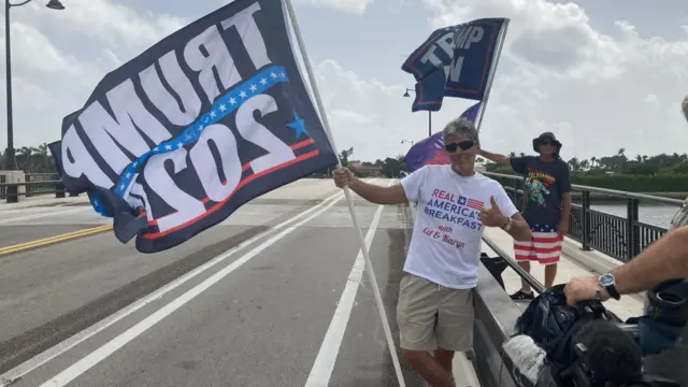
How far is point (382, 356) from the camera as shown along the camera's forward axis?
5.19 meters

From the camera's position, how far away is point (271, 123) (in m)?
3.76

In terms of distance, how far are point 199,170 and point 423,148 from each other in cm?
321

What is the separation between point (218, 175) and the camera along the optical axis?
12.3 ft

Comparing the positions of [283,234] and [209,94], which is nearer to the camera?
[209,94]

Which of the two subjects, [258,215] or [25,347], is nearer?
[25,347]

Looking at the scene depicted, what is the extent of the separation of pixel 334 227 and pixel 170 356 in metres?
10.2

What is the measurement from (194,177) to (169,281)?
4.92 meters

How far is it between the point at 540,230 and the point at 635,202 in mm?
1917

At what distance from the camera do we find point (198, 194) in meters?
3.72

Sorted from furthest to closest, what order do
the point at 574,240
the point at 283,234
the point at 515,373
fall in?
the point at 283,234, the point at 574,240, the point at 515,373

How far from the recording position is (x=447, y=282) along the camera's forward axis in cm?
356

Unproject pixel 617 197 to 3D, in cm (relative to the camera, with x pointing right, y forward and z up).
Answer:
(331, 705, -5)

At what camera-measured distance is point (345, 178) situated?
3709 mm

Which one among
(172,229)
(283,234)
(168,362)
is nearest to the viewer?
(172,229)

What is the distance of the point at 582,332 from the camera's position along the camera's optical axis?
74.2 inches

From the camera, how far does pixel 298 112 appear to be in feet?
12.3

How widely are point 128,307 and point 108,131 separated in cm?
367

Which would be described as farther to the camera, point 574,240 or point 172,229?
point 574,240

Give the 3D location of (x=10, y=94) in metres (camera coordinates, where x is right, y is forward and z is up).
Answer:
(-13.77, 24.08, 4.10)

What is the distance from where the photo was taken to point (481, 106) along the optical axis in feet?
23.4

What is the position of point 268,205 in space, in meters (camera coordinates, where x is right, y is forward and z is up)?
(-2.91, 22.41, -0.47)

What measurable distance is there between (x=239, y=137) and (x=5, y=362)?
123 inches
